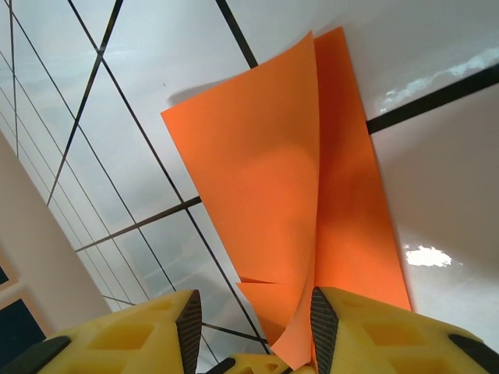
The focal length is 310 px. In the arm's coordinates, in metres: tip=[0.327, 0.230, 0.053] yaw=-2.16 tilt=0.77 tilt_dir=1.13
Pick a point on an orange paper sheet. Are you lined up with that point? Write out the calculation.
Orange paper sheet: at (273, 143)
Going straight down, the gripper lands at: (325, 239)
Offset right in the image: about -0.026 m
Offset up in the image: about 0.032 m
Image right, in the arm's axes = (cos(yaw), sin(yaw)) = (cos(-2.16), sin(-2.16)) = (-0.556, -0.831)
Image up, in the arm's axes = (-sin(yaw), cos(yaw)) = (0.831, -0.556)
Move = offset right * image right + offset up * image up = -0.026 * (-0.556, -0.831) + 0.032 * (0.831, -0.556) = (0.041, 0.004) m
Goal = tip + move = (0.327, 0.230) + (0.041, 0.004) = (0.368, 0.234) m
Length of the move = sqrt(0.041^2 + 0.004^2) = 0.041 m
Lined up (within 0.02 m)? 0.041 >= 0.02, so no
